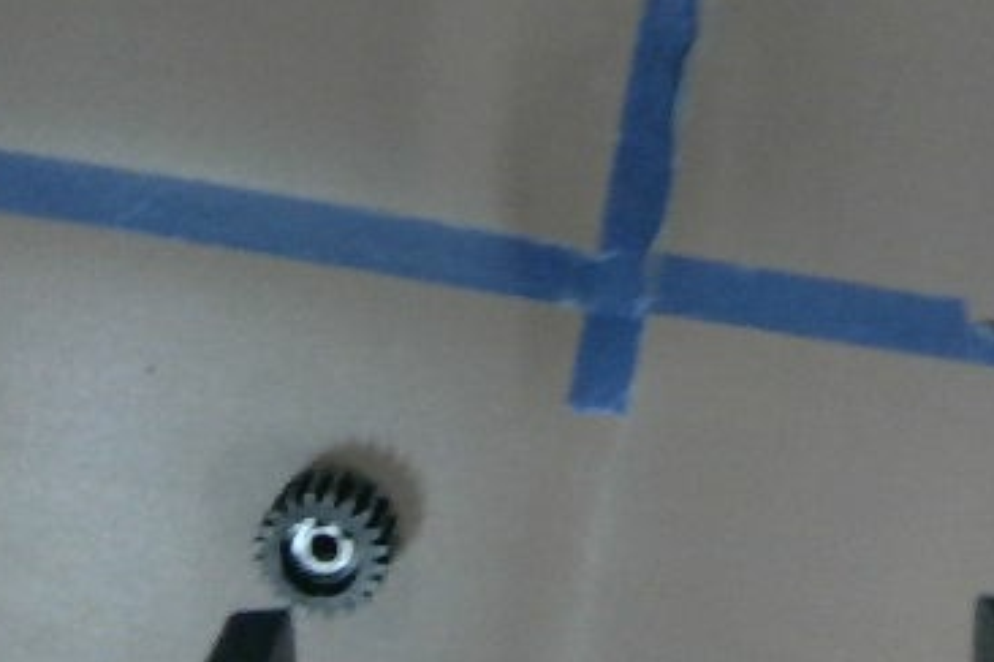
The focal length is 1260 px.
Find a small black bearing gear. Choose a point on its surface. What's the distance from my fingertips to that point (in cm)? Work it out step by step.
Where the fingertips would meet: at (630, 653), depth ≈ 16.0 cm
Small black bearing gear: at (327, 535), depth ≈ 20.2 cm
Forward = object depth - fingertip depth = 20.2 - 16.0 = 4.2 cm
Right of the fingertips ≈ -4.6 cm
Down from the fingertips ≈ -0.3 cm
Total distance = √(forward² + right² + down²) = √(4.2² + (-4.6)² + (-0.3)²) = 6.2 cm
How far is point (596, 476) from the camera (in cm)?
20.4
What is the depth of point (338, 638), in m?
0.21
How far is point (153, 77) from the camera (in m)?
0.20
